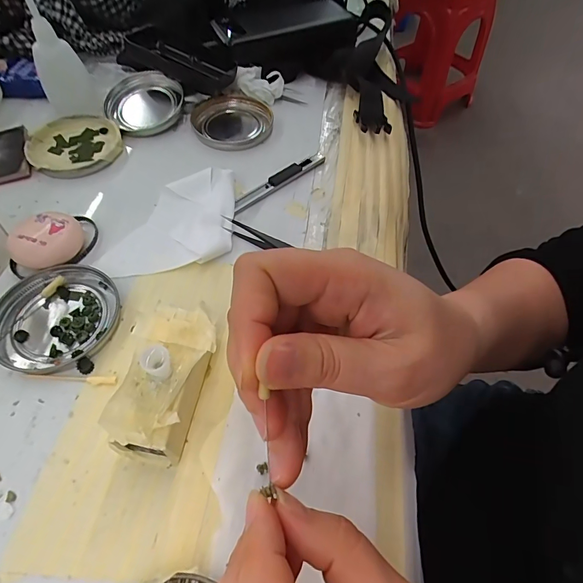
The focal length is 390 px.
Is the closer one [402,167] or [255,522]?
[255,522]

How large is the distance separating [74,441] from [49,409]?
0.03 m

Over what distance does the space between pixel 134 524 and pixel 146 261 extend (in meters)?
0.17

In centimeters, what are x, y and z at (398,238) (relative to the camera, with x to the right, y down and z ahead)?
(8.8, -4.4, 31.6)

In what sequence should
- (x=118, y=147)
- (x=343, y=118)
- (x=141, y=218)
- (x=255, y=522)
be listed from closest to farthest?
(x=255, y=522), (x=141, y=218), (x=118, y=147), (x=343, y=118)

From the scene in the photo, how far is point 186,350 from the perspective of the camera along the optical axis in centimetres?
21.6

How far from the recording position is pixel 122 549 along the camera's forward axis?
191 mm

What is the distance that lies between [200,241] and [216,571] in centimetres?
20.7

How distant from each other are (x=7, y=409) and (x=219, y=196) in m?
0.21

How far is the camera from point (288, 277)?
0.456ft

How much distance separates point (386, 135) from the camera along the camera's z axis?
1.195 ft

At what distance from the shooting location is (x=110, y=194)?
1.077 feet

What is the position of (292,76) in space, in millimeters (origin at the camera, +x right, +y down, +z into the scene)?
(1, -246, 442)

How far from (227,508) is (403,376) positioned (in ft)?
0.41

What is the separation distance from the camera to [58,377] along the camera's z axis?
238 mm

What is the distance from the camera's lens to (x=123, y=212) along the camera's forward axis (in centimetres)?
31.9

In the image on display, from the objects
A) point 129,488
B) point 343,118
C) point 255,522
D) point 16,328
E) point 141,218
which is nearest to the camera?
point 255,522

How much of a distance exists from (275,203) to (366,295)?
0.20 m

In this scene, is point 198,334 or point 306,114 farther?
point 306,114

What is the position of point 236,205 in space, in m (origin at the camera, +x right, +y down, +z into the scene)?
(-0.046, -0.071, 0.321)

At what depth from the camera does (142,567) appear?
0.612ft

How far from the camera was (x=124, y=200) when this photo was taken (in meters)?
0.33

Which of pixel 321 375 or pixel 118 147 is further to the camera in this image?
pixel 118 147
